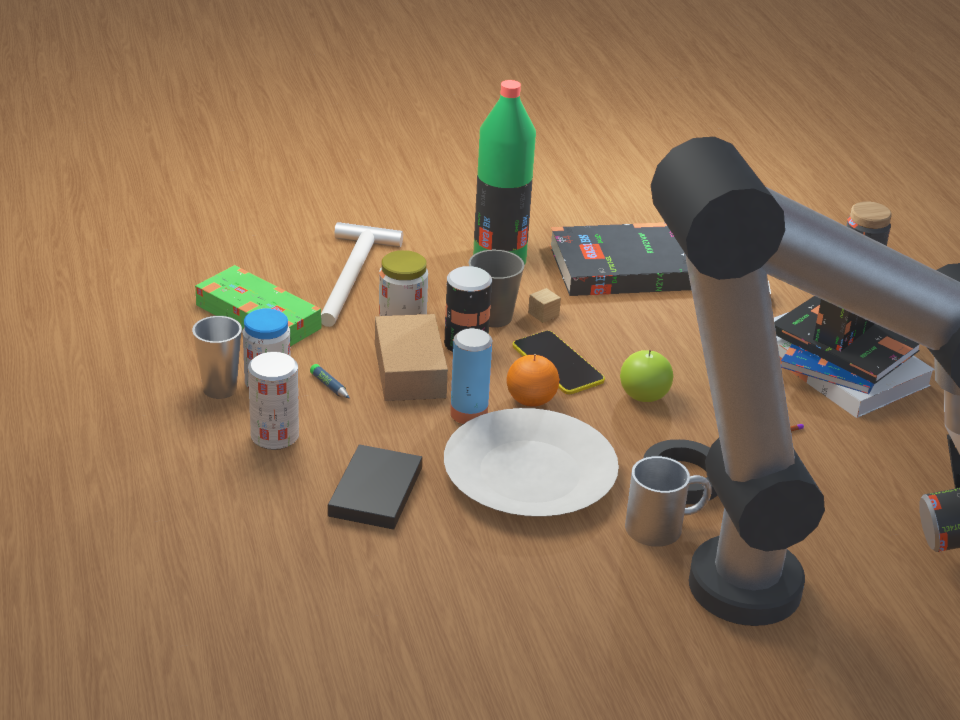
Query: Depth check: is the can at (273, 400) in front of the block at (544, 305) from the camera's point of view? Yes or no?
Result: yes
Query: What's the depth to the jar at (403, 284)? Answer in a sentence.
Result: It's about 2.46 metres away.
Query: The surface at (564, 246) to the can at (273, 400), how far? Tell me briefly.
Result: approx 0.67 metres
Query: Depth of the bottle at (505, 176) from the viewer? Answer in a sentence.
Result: Its depth is about 2.55 metres.
